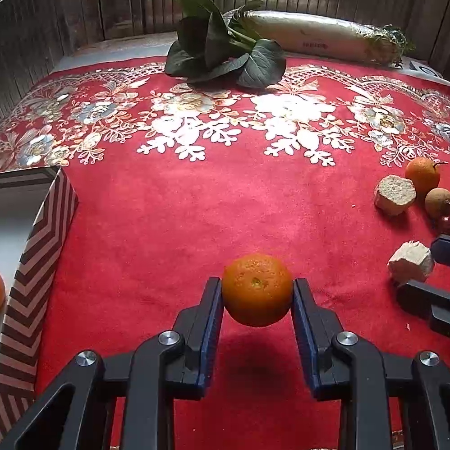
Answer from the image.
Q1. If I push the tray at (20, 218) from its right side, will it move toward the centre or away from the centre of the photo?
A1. away from the centre

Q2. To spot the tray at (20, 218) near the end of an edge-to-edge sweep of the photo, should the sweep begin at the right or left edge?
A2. right

